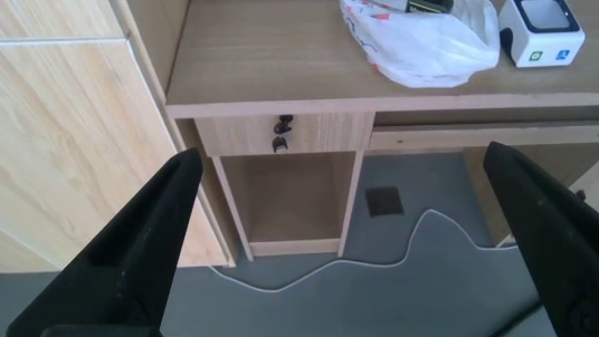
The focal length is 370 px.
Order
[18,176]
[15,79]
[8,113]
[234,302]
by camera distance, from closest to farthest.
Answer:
[15,79] < [8,113] < [18,176] < [234,302]

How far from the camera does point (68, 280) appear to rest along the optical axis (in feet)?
0.258

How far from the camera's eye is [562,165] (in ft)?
2.738

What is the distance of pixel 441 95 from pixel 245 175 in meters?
0.618

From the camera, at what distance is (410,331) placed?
1.014 meters

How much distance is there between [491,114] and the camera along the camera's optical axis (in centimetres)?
65.8

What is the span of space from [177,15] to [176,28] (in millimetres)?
29

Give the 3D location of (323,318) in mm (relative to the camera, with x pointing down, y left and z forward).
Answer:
(421, -69, 1027)

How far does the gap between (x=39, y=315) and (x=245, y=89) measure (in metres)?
0.520

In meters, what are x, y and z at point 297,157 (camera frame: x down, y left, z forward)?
(-0.032, 0.003, 1.176)

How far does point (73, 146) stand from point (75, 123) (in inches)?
2.35

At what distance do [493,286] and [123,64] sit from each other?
3.680 ft

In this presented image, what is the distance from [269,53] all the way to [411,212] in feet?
2.634

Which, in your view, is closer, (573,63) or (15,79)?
(15,79)

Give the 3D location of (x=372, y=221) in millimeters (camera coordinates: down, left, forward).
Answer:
(174, -239, 1196)

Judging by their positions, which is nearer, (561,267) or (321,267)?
(561,267)

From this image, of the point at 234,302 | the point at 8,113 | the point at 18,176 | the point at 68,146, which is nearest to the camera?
the point at 8,113

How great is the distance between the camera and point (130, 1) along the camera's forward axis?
1.484ft

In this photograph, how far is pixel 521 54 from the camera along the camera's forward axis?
1.911 ft

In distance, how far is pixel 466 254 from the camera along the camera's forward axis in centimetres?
113.7

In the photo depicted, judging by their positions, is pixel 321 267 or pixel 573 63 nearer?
pixel 573 63

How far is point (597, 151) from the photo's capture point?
29.32 inches

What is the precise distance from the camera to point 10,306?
1.032 metres
